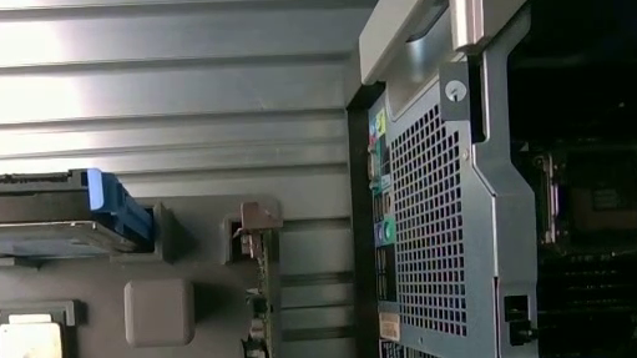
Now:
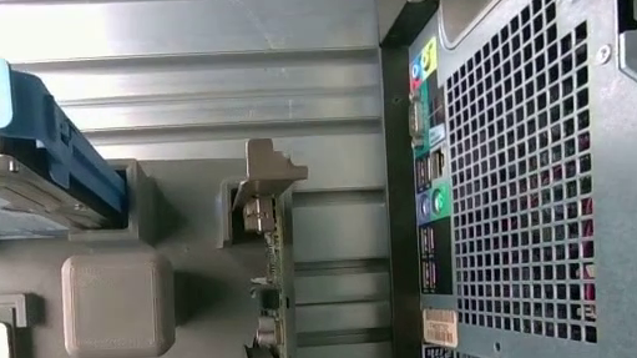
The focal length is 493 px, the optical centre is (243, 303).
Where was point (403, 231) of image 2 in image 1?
[364, 252]
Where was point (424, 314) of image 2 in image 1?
[380, 316]
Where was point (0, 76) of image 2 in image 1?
[95, 179]
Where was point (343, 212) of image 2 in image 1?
[319, 236]
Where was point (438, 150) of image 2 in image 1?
[387, 192]
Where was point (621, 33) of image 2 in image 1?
[473, 144]
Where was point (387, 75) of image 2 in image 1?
[351, 131]
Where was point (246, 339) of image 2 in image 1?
[242, 335]
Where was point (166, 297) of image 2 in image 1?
[190, 307]
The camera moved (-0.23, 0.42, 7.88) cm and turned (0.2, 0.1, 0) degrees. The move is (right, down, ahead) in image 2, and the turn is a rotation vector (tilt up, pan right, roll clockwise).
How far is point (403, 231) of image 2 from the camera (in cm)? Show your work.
In image 1: (364, 252)
Lens distortion: small
With the camera's turn undone = (364, 252) rotated by (-0.2, -0.1, 0) degrees = (363, 254)
Disparity in x = 363 - 403 = -40 px
Pixels from centre = 363 - 243 = 120 px
Depth = (focal length * move right - pixels from centre * move ahead) / disparity = (493 * (-0.23) - 120 * 7.88) / (-40) = (-113.39 - 945.6) / (-40) = -1058.99 / (-40) = 26.5 cm
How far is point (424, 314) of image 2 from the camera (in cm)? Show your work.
In image 1: (380, 316)
Lens distortion: small
With the camera's turn undone = (380, 316) rotated by (-0.2, -0.1, 0) degrees = (379, 318)
Disparity in x = 379 - 424 = -45 px
Pixels from centre = 379 - 243 = 136 px
Depth = (focal length * move right - pixels from centre * move ahead) / disparity = (493 * (-0.23) - 136 * 7.88) / (-45) = (-113.39 - 1071.68) / (-45) = -1185.07 / (-45) = 26.3 cm
